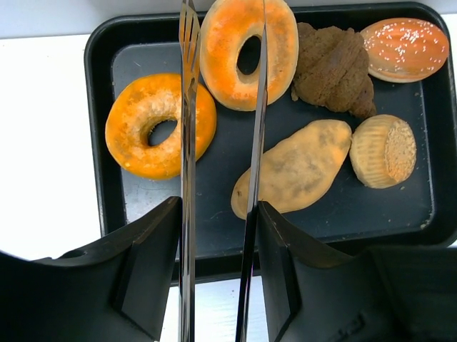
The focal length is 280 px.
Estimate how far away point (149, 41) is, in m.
0.26
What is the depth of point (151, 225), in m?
0.10
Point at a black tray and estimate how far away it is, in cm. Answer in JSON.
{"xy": [415, 213], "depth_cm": 28.5}
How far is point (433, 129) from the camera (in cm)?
28.1
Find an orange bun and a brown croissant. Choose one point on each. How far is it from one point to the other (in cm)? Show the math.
Orange bun: at (407, 48), depth ~ 24.2 cm
Brown croissant: at (332, 80), depth ~ 23.5 cm
Gap across the image ~ 7.5 cm
Depth gap = 24.2 - 23.5 = 0.7 cm
Straight-line distance = sqrt(gap across the image**2 + depth gap**2) = sqrt(7.5**2 + 0.7**2) = 7.5 cm
